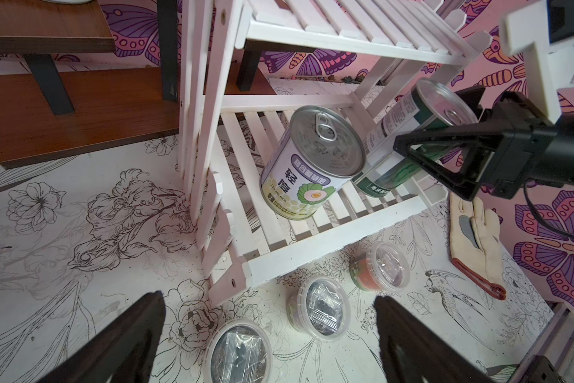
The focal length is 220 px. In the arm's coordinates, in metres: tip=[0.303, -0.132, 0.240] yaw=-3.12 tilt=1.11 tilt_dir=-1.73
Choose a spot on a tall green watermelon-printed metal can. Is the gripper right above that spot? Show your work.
Tall green watermelon-printed metal can: at (419, 120)
Where the gripper would land: (209, 332)
Gap right in the image ≈ 0.149 m
Gap up in the image ≈ 0.152 m
Image right, in the arm's axes = (cos(yaw), sin(yaw)) = (cos(-3.12), sin(-3.12)) = (-1.000, -0.022)
Image up, in the arm's axes = (-sin(yaw), cos(yaw)) = (0.022, -1.000)
Move = gap right × image right + gap up × image up = 0.149 × (-1.000, -0.022) + 0.152 × (0.022, -1.000) = (-0.146, -0.155) m
Goal = tip + move = (0.303, -0.132) + (-0.146, -0.155) = (0.157, -0.287) m
Length of the move = √((-0.146)² + (-0.155)²) = 0.213 m
Lined up (within 0.02 m)? 0.213 ≥ 0.02, so no
